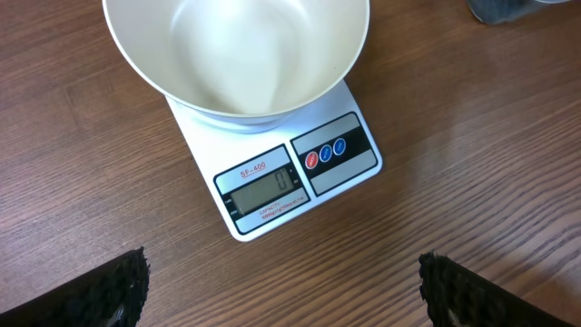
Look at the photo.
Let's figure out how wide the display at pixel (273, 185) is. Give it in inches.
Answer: 0.8 inches
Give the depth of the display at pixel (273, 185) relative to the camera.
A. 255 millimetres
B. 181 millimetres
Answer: A
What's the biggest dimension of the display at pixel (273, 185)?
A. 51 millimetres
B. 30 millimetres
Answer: A
